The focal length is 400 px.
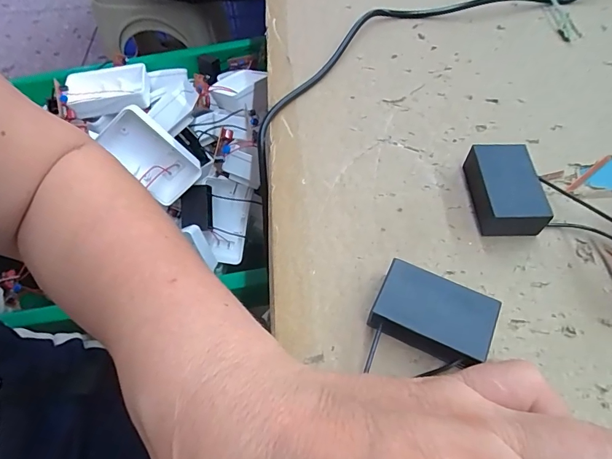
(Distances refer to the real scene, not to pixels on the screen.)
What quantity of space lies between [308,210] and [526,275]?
11.3 centimetres

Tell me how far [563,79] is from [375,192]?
16.3 cm

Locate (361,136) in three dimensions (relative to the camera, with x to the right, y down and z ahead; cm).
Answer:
(3.4, -5.7, 24.6)

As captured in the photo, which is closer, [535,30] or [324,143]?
[324,143]

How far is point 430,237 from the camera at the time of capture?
20.6 centimetres

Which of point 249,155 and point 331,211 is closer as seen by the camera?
point 331,211

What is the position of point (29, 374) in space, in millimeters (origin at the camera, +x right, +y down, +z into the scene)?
(-207, 108, 298)

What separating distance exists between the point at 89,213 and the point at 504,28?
12.44 inches

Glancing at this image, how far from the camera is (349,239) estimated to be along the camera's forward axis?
20.4 centimetres

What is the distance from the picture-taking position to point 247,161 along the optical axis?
1.320ft

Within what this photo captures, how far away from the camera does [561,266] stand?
0.636ft

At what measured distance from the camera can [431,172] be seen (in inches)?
9.02

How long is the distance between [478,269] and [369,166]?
8.3cm

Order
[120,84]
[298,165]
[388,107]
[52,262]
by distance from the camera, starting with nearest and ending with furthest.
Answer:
[52,262] < [298,165] < [388,107] < [120,84]

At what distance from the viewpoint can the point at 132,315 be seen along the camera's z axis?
14.2cm

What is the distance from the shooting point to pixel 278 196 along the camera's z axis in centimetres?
22.2

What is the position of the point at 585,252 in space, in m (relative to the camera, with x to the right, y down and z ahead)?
(0.139, 0.011, 0.198)

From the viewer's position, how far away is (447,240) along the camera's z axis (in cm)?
20.4

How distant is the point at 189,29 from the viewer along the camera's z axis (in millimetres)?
1034

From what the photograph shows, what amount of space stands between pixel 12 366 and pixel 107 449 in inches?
3.69

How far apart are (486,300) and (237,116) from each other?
1.111 feet

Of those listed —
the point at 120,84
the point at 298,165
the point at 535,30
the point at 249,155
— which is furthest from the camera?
the point at 120,84

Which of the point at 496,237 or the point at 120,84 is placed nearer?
the point at 496,237
